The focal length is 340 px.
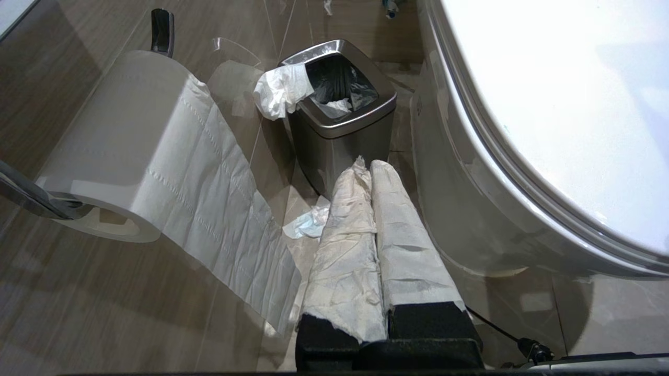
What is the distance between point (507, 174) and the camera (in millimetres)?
379

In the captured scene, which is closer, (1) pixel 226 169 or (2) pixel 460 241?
(1) pixel 226 169

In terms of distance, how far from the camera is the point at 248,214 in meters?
0.321

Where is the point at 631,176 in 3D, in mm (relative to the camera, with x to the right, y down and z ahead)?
(300, -16, 335)

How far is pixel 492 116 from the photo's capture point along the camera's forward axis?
38.3 cm

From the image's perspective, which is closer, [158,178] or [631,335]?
[158,178]

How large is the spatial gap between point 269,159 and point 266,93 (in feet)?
0.494

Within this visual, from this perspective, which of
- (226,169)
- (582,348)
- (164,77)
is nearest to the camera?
(164,77)

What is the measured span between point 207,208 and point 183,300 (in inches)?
8.64

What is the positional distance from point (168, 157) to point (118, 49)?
148 mm

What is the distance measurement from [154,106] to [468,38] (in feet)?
1.337

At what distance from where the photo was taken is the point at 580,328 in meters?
0.649

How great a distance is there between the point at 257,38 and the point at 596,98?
1.678 feet

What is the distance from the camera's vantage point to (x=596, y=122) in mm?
369

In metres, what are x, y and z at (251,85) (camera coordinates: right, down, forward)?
(-0.138, -0.184, 0.582)

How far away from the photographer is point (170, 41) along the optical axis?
22.5cm

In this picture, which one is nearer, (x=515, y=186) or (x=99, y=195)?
(x=99, y=195)

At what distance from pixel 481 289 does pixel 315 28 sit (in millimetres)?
876

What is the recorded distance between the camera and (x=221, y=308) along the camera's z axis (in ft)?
1.680

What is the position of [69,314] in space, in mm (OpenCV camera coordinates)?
(-188, 87, 243)

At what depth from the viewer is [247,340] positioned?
62.3 centimetres

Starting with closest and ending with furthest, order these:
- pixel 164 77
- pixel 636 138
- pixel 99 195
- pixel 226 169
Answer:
pixel 99 195 → pixel 164 77 → pixel 226 169 → pixel 636 138

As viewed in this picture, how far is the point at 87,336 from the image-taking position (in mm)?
261
